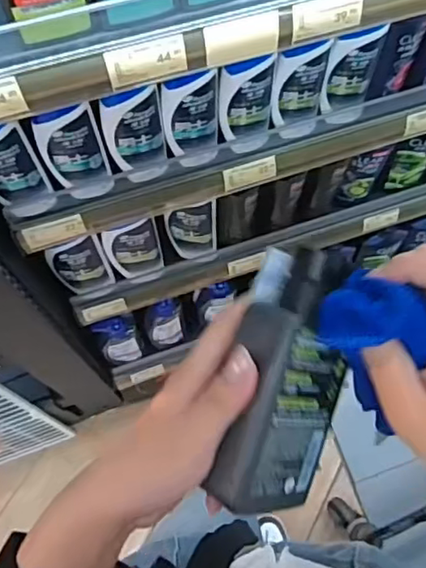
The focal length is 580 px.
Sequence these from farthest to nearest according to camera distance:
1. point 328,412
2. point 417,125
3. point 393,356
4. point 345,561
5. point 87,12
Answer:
point 417,125
point 345,561
point 87,12
point 328,412
point 393,356

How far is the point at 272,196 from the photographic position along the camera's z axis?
0.859m

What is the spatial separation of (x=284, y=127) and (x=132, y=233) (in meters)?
0.247

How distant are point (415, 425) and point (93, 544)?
0.172m

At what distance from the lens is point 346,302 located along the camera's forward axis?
264mm

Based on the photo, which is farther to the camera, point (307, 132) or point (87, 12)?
point (307, 132)

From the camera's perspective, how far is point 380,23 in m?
0.561

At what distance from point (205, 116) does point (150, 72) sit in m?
0.130

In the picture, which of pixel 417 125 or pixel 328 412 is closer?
pixel 328 412

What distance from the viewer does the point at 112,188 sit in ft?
2.187

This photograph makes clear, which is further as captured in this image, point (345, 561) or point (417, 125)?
point (417, 125)

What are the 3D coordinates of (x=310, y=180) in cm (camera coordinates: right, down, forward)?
(14.7, -15.7, 86.1)

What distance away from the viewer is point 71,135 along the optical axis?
55.6 centimetres

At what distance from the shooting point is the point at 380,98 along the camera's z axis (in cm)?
67.9

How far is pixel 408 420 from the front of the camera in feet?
0.932

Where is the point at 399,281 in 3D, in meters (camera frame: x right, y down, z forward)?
(0.090, -0.002, 0.276)

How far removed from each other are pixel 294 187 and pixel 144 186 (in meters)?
0.235

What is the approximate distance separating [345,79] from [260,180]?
15.3cm

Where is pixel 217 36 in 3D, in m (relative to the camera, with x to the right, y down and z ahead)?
(0.004, -0.208, 0.478)

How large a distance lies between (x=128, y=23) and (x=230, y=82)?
143 mm

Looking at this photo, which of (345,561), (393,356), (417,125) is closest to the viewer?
(393,356)

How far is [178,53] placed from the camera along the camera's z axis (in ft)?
1.572

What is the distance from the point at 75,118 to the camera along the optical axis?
541 millimetres
